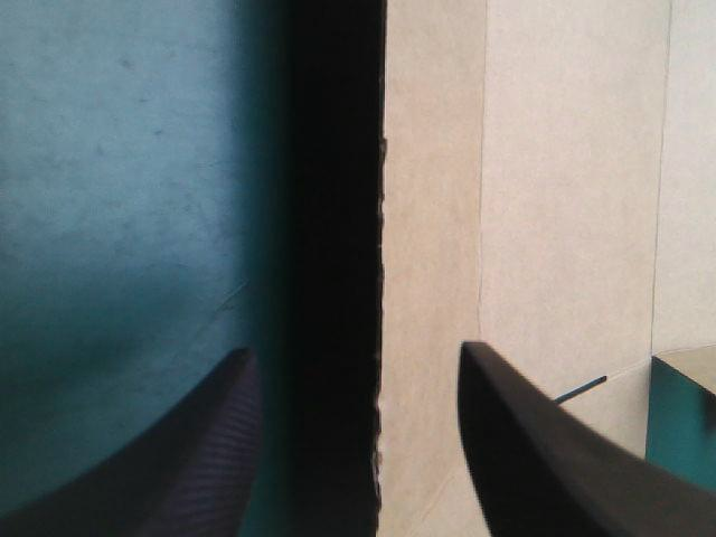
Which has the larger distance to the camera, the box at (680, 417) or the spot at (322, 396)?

The box at (680, 417) is the more distant one.

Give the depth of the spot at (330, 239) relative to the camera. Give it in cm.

I'd estimate 19.7 cm.

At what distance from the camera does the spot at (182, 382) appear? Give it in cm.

The camera is 16.7 cm from the spot at (182, 382).

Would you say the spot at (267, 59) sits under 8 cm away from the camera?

no

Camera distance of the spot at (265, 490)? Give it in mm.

Roughly 189 mm.

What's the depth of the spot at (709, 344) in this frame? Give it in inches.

Estimated at 15.5 in.

